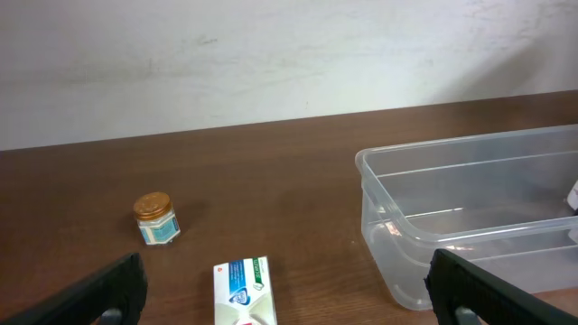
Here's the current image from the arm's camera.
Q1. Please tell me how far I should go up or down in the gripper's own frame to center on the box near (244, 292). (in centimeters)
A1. The vertical component of the box near (244, 292)'s offset from the gripper axis, in the wrist image, is 13.7 cm down.

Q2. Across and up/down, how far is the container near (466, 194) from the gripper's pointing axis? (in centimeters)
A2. To line the gripper up with the container near (466, 194) in its own frame, it should move 21.0 cm right and 11.4 cm down.

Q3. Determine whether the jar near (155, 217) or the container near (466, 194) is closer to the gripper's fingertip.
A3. Relative to the fingertips, the closer of the jar near (155, 217) and the container near (466, 194) is the jar.

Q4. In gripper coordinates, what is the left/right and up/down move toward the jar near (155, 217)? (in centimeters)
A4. To line the gripper up with the jar near (155, 217) in its own frame, it should move 14.6 cm left and 12.0 cm down.

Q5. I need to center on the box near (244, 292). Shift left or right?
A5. To line up with the box near (244, 292), the gripper must shift left.

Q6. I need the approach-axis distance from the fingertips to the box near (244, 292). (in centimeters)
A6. The fingertips would come level with the box near (244, 292) after a forward move of 10.4 cm.

